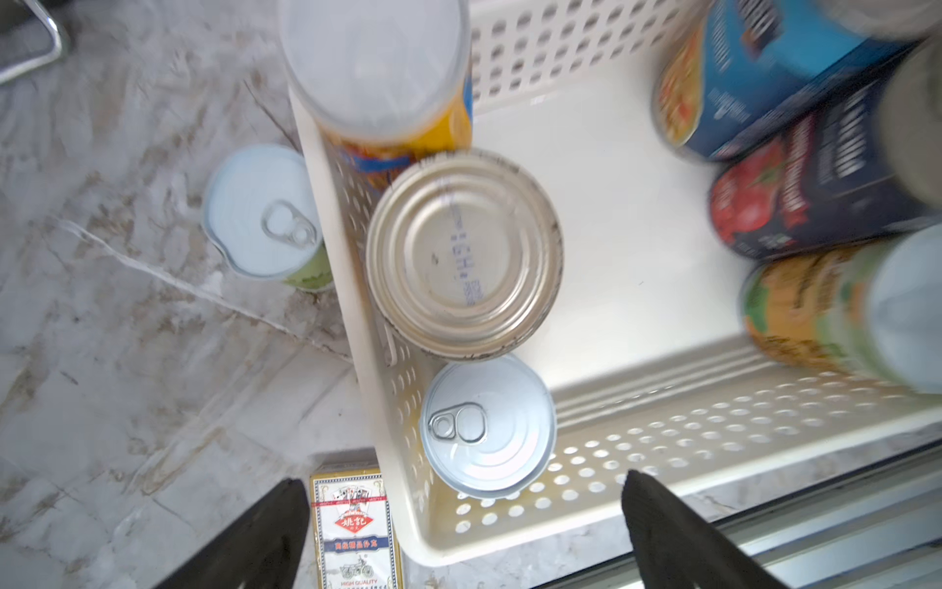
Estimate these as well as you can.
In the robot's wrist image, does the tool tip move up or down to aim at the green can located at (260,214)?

Up.

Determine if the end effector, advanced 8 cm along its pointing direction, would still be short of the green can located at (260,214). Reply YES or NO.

YES.

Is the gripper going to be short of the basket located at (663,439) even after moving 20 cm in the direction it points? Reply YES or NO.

NO.

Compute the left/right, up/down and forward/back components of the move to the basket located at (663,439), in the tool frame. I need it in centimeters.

12.0 cm right, 7.0 cm down, 8.3 cm forward.

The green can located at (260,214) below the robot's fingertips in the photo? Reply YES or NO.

NO.

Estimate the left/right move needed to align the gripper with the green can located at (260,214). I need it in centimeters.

12.0 cm left.

